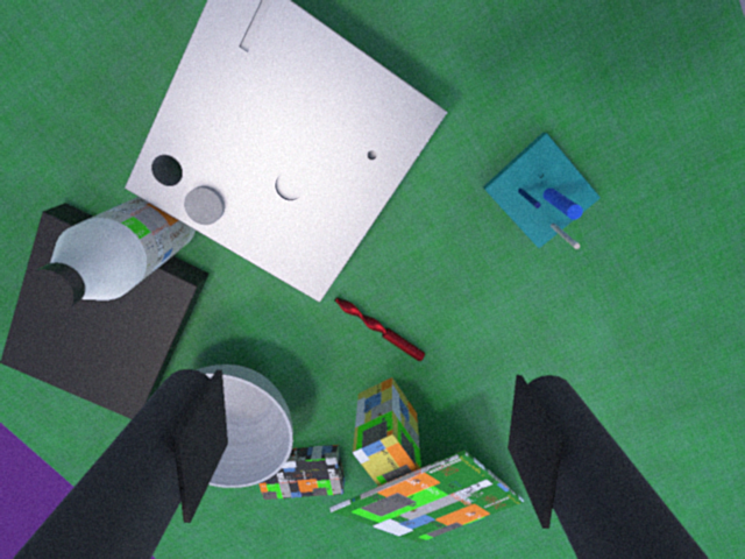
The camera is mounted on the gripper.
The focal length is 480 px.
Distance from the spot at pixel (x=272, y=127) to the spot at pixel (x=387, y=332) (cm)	22.6
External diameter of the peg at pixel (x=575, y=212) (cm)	1.2
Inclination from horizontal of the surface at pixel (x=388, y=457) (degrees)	0
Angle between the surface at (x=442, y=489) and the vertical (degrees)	62
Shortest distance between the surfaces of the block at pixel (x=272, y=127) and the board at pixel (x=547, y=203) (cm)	7.3
